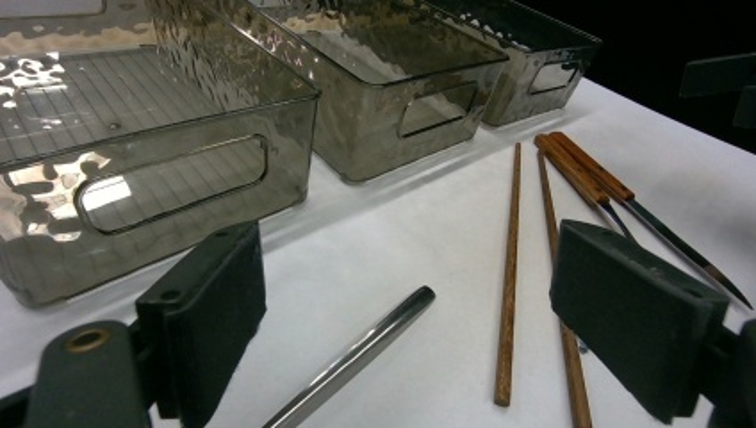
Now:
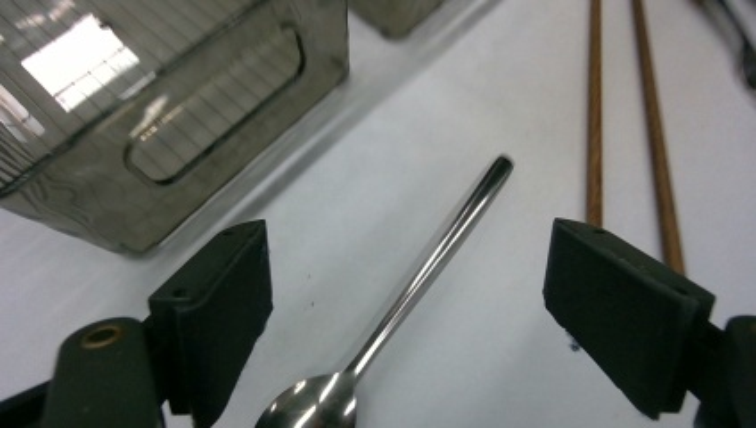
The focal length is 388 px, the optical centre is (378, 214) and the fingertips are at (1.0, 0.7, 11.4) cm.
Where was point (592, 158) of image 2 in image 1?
[506, 302]
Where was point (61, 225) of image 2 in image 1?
out of view
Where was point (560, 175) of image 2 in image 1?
[477, 312]
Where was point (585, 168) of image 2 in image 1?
[500, 310]
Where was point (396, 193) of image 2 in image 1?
[321, 300]
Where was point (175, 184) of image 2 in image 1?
[112, 238]
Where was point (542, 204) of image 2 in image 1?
[458, 334]
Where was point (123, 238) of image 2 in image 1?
[31, 282]
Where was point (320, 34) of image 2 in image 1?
[284, 158]
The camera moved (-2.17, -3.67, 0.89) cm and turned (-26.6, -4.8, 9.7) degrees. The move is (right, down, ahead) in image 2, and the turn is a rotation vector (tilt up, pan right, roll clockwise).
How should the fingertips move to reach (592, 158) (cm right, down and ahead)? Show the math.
Match in image 1: (506, 302)
Lens distortion: small
Corrected for the turn = (506, 302) rotated by (26.6, 4.8, -9.7) degrees = (544, 92)
Parallax in y = 92 - 158 = -66 px
Pixels from centre = 92 - 214 = -122 px
Depth = (focal length * move down - pixels from centre * move ahead) / parallax = (388 * (-3.67) - (-122) * 0.89) / (-66) = (-1423.96 - (-108.58)) / (-66) = -1315.38 / (-66) = 19.9 cm
Right of the camera = (x - centre x) * depth / focal length = (592 - 378) * 19.9 / 388 = 11.0 cm
Down from the camera = (y - centre y) * depth / focal length = (158 - 214) * 19.9 / 388 = -2.9 cm
From the fingertips = (right, down, depth) - fingertips = (11.0, -2.9, 19.9) - (1.0, 0.7, 11.4) = (10.0, -3.6, 8.5) cm
Would the fingertips close on that exact spot? no
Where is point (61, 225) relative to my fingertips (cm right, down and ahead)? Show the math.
Match in image 1: out of view, so can't triangulate
Estimated depth: about 13.4 cm
Right of the camera: about -11.1 cm
Down from the camera: about 0.4 cm
From the fingertips = (right, down, depth) - fingertips = (-11.1, 0.4, 13.4) - (1.0, 0.7, 11.4) = (-12.1, -0.3, 2.0) cm
Would the fingertips close on that exact spot? no
